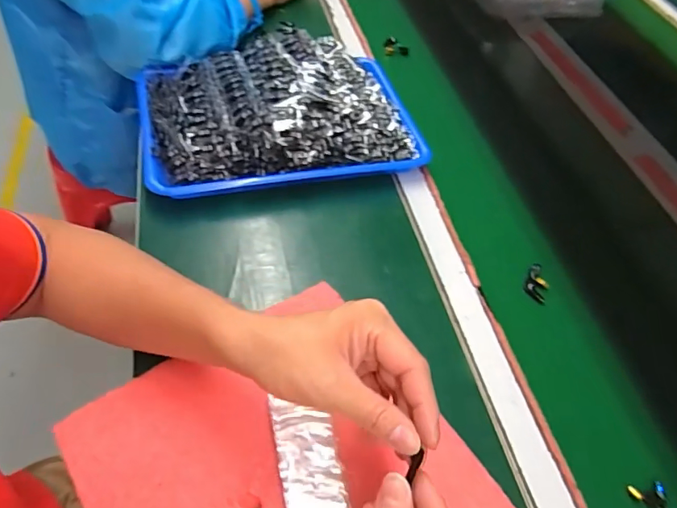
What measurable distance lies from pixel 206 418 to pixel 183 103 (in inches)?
15.38

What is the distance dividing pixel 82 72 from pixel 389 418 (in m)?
0.80

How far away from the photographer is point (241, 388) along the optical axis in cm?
41.4

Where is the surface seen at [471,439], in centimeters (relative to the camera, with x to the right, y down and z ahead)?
(11.6, 16.3, 41.1)

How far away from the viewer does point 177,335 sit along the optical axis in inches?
14.05

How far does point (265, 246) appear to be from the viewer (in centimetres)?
53.2

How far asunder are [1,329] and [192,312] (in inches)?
40.78

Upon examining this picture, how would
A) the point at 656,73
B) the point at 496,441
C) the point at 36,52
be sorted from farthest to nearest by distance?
1. the point at 656,73
2. the point at 36,52
3. the point at 496,441

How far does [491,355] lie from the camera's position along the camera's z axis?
46.1cm

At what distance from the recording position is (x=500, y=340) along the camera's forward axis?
1.566 ft

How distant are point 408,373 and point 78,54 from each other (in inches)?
30.67

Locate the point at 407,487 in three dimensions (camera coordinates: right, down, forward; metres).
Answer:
(0.040, 0.135, 0.272)

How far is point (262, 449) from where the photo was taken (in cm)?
37.9

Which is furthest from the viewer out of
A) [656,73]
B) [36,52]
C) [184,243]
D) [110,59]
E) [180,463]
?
[656,73]

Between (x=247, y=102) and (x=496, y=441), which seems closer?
(x=496, y=441)

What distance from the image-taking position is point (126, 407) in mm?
391

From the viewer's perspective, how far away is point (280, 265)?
1.683 feet

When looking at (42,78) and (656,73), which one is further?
(656,73)

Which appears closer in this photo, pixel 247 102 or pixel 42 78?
pixel 247 102

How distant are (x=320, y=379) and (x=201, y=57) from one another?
0.52 m

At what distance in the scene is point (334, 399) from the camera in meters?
0.29

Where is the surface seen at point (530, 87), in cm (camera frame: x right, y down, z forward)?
(73.5, -62.8, 187.1)

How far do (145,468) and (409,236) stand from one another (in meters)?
0.34
